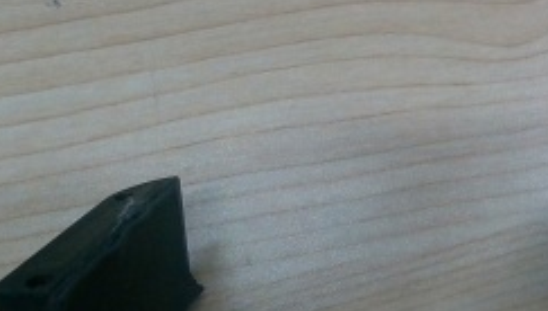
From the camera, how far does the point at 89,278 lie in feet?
0.217

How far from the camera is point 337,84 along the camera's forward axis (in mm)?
123

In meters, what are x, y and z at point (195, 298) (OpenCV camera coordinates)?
(-0.016, 0.029, 0.102)

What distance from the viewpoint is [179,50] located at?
135mm

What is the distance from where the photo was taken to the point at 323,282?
99 millimetres

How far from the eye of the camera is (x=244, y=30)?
0.446ft

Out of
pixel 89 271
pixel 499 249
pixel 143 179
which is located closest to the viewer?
pixel 89 271

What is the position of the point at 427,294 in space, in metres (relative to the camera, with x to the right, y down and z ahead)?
(0.031, 0.028, 0.095)

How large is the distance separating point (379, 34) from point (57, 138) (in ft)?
0.275

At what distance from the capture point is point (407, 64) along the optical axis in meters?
0.123

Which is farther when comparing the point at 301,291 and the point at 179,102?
the point at 179,102

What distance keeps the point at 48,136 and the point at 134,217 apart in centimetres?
6.1

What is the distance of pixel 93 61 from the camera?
137 millimetres

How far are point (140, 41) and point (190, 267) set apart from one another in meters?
0.064

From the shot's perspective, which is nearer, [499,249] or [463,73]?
[499,249]

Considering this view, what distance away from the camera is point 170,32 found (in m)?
0.139

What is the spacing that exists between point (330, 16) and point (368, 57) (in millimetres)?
17

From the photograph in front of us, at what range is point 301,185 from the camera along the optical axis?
0.111 meters

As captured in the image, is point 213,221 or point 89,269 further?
point 213,221

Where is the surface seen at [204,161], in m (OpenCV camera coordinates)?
(-0.016, 0.002, 0.118)

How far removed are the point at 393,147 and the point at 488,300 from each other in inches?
1.58

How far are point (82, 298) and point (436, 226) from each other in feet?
0.228

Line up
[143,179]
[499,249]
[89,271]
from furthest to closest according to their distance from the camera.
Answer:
[143,179] > [499,249] > [89,271]
